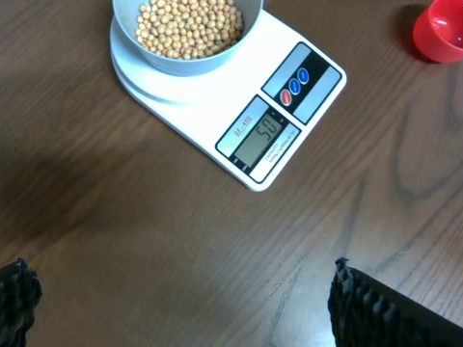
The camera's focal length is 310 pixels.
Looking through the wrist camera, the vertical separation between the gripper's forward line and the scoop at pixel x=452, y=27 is 6.7 centimeters up.
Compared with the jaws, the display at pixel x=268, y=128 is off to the right.
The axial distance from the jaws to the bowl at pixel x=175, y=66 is 19.5 centimeters.
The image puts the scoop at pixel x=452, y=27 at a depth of 32.4 centimeters.
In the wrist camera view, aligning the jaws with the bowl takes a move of 0.9 centimeters to the left and 3.9 centimeters up.
